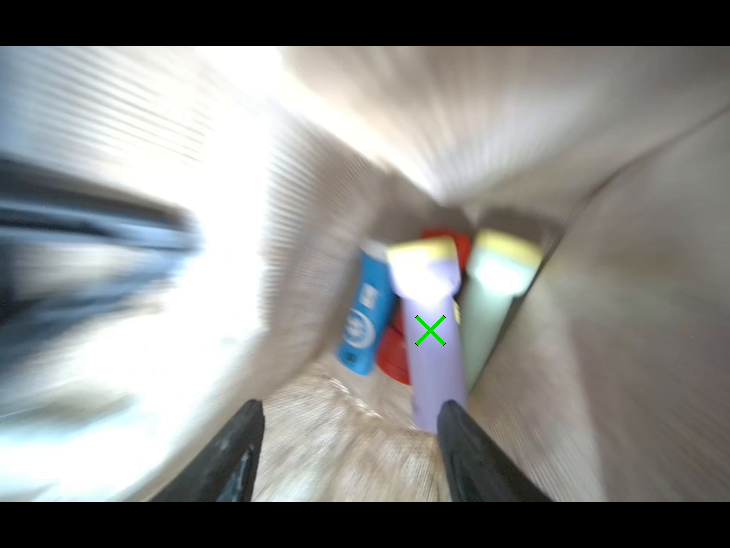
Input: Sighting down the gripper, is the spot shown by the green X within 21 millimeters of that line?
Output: No
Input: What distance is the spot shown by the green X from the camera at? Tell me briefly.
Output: 166 millimeters or so.
